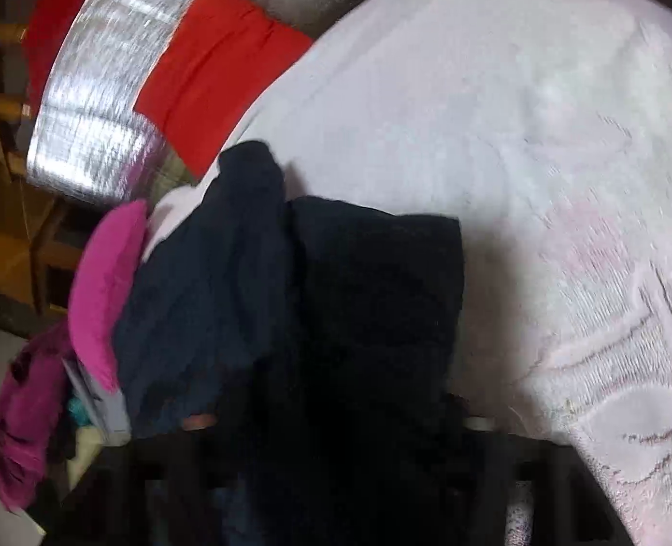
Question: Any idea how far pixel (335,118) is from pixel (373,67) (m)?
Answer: 0.061

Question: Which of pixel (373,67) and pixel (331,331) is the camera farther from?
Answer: pixel (373,67)

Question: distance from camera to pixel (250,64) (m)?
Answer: 0.431

